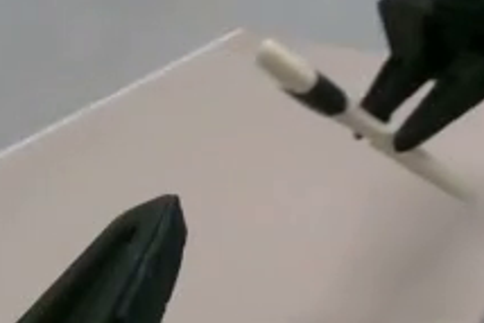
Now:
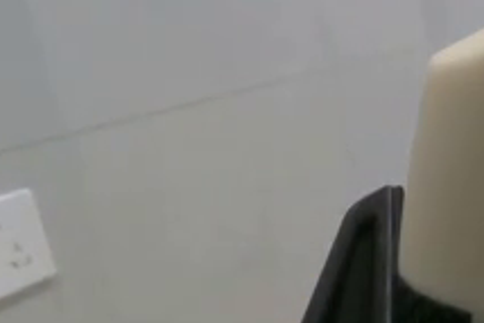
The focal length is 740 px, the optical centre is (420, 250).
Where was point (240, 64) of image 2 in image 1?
out of view
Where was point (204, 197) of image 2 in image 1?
out of view
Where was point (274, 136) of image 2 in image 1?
out of view
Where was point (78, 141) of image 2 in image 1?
out of view
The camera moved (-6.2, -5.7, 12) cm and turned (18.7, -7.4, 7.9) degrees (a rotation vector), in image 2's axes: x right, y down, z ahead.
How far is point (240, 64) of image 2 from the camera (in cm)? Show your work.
Match in image 1: out of view, so can't triangulate
Depth ≈ 98.0 cm
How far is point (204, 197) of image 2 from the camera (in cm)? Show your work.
Match in image 1: out of view, so can't triangulate
Depth ≈ 90.4 cm
